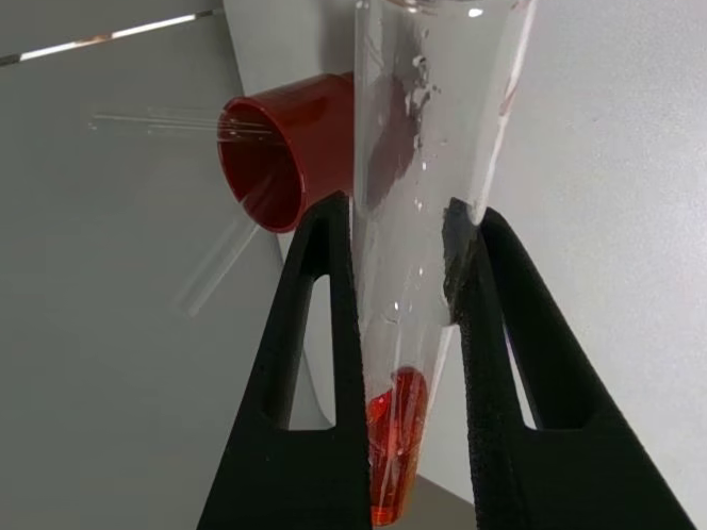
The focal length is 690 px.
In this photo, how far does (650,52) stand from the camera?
0.295m

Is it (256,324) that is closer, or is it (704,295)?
(704,295)

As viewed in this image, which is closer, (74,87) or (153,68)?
(74,87)

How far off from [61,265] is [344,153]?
226 millimetres

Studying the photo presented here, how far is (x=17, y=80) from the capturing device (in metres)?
0.432

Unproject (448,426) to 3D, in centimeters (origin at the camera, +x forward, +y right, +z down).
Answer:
(51.8, 7.1, 12.0)

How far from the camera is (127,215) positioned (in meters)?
0.500

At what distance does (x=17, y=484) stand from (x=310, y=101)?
342mm

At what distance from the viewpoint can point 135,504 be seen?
554 millimetres

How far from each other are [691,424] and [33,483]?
433 millimetres

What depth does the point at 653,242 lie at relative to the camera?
1.089 feet

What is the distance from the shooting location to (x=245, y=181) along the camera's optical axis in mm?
426

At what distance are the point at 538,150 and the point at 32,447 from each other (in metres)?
0.398

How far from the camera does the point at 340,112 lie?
39.1 cm

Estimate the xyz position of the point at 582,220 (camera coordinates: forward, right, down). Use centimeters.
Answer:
(35.7, 11.9, -2.3)

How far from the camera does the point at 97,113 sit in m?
0.470

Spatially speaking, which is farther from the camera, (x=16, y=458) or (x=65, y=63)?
(x=16, y=458)

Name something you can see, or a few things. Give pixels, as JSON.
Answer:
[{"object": "red-pigment tube", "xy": [415, 183]}]
